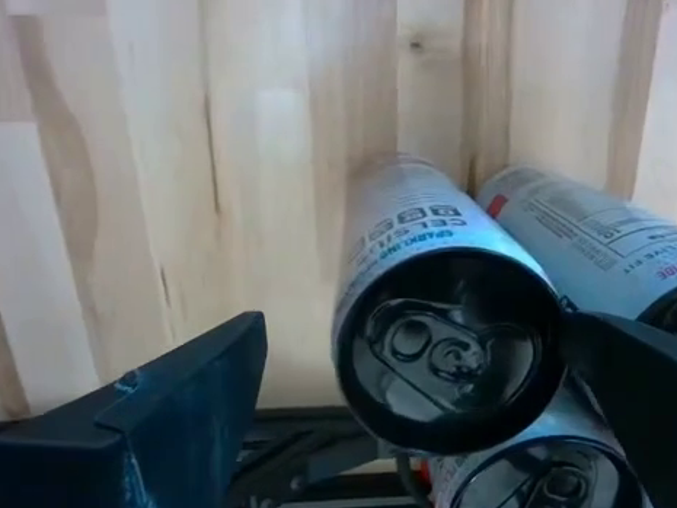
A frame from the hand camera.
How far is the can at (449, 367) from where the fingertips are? 0.8 centimetres
